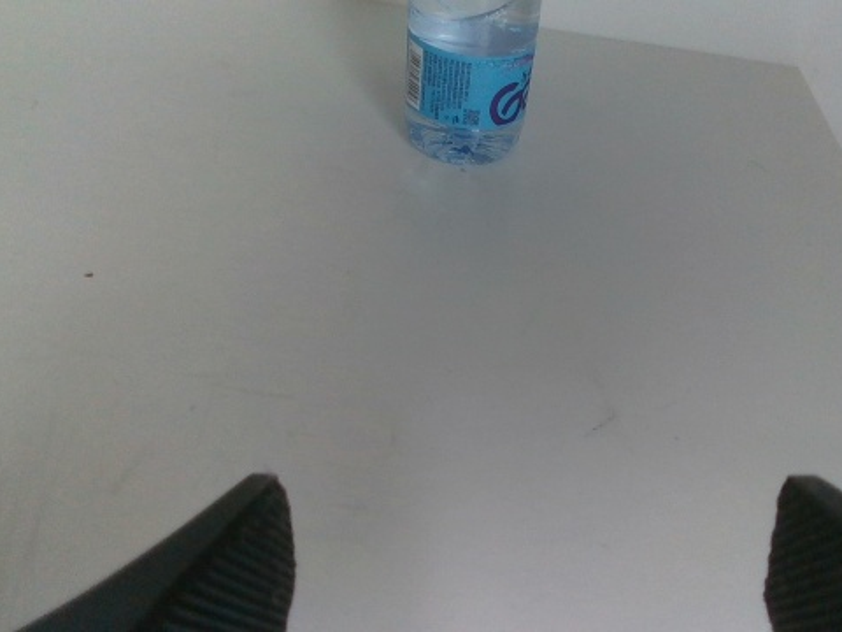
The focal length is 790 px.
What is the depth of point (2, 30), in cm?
50.5
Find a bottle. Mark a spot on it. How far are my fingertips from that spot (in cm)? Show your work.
Where the fingertips would meet: pixel (532, 534), depth ≈ 11.9 cm
Bottle: pixel (472, 35), depth ≈ 38.0 cm
Ahead = object depth − fingertip depth = 38.0 − 11.9 = 26.1 cm
Right of the fingertips ≈ -1.2 cm
Down from the fingertips ≈ -16.8 cm
Total distance = √(ahead² + right² + down²) = √(26.1² + (-1.2)² + (-16.8)²) = 31.1 cm
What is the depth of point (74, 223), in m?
0.35
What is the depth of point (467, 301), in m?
0.35
